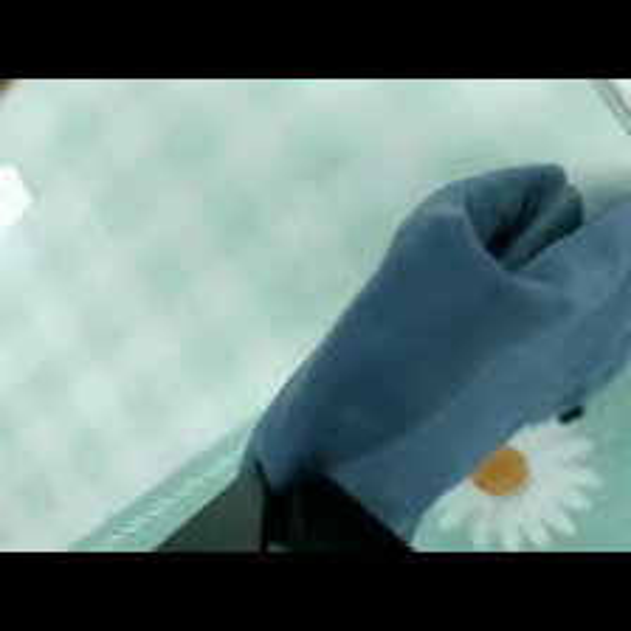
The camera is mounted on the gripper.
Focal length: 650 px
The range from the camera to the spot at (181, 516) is 53.8 centimetres.
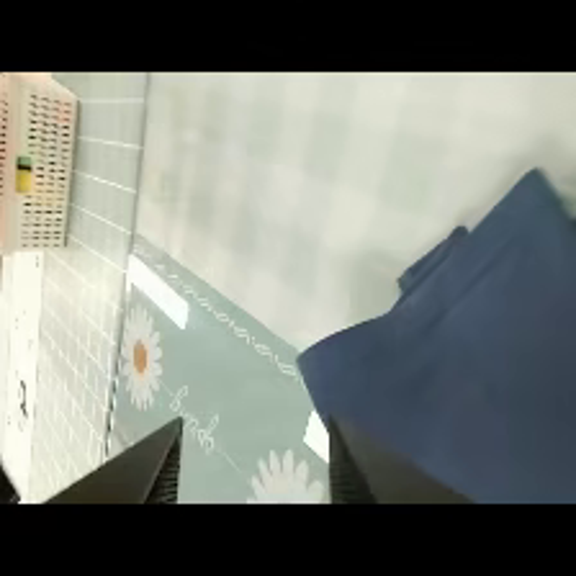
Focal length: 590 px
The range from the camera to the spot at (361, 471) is 15.4 centimetres.
